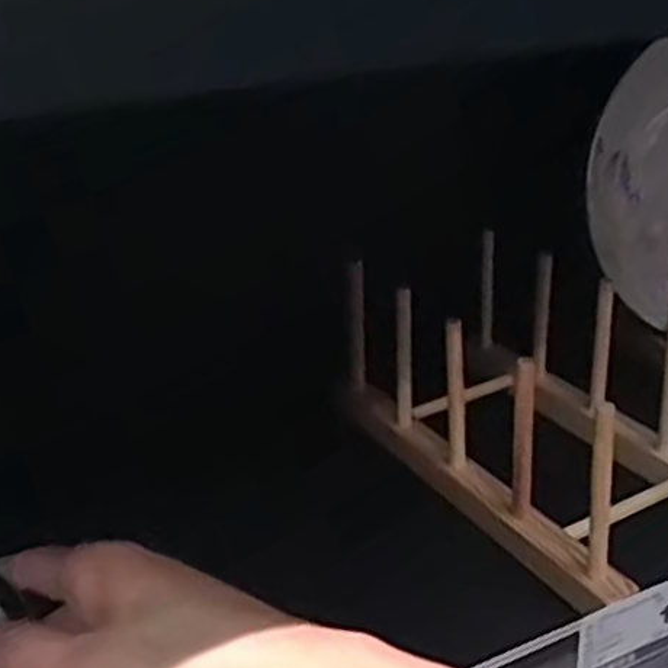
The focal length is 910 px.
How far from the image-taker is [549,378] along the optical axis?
59.5 centimetres

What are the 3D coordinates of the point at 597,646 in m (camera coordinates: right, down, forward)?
(0.115, 0.137, 0.382)

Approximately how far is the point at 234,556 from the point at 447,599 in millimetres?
145

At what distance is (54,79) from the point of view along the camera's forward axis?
2.059 ft

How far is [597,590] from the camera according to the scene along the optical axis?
0.410 metres

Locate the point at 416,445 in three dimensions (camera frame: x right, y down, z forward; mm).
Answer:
(50, 67, 537)

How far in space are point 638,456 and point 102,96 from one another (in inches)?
16.58

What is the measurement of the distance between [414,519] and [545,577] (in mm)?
156

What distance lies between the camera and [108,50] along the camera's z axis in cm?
62.7

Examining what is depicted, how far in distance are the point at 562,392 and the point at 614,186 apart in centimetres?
16.0

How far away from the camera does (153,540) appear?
0.619 metres

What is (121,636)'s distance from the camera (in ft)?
1.045

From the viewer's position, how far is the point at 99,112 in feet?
2.081

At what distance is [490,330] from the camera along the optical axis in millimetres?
643

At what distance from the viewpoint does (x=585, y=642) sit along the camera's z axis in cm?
37.7

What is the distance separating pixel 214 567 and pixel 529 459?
255 millimetres

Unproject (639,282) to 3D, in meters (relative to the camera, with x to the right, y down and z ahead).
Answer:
(0.229, -0.038, 0.662)
